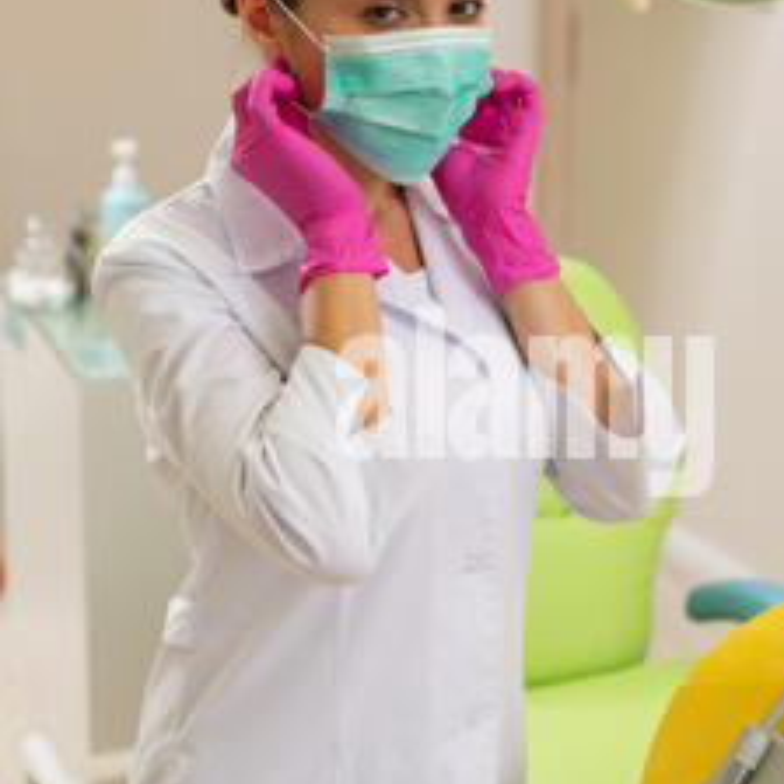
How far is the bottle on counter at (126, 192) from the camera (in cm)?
268.8
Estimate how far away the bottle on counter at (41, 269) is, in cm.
286.5
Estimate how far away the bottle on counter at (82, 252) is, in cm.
288.9
